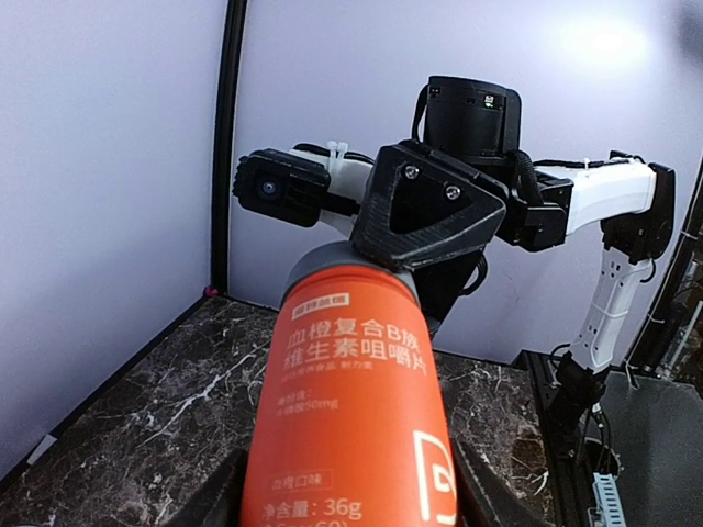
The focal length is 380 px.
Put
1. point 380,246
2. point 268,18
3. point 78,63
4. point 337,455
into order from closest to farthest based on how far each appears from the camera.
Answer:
point 337,455 < point 380,246 < point 78,63 < point 268,18

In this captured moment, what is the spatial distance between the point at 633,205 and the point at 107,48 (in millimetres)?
688

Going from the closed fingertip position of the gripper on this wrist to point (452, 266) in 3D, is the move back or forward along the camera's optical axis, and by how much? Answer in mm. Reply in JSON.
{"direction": "forward", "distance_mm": 100}

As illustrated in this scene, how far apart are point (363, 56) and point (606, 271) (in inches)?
21.95

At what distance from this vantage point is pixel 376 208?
139mm

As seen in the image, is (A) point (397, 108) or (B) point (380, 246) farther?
(A) point (397, 108)

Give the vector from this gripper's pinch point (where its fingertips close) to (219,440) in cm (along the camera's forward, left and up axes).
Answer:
(37.7, 17.5, -19.2)

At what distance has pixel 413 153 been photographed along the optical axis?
17.5 cm

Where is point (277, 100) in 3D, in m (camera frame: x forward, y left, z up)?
(0.713, 0.133, 0.336)

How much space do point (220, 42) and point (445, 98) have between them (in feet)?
2.011

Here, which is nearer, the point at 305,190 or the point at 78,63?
the point at 305,190

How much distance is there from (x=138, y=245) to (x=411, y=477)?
0.639 m

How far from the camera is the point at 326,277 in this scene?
11.3cm

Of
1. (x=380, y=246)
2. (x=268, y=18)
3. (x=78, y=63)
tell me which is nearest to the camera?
(x=380, y=246)

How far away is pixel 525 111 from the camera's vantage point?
599 millimetres

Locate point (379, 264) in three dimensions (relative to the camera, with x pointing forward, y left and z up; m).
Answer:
(0.122, -0.012, 0.000)

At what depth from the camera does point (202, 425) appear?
0.489 m

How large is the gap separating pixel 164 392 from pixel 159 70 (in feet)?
1.707

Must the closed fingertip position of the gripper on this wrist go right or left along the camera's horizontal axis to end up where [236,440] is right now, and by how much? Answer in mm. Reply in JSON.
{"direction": "left", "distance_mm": 151}

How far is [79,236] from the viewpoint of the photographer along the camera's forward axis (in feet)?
1.466

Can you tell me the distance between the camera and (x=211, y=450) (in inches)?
17.73

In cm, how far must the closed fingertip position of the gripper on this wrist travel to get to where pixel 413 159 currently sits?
13.2

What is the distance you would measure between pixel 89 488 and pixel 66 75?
0.521m

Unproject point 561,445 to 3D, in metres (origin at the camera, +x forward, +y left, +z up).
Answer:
(0.505, -0.365, -0.300)

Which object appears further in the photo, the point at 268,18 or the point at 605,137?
the point at 268,18

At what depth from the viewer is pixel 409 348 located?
0.094 meters

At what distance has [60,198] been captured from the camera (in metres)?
0.397
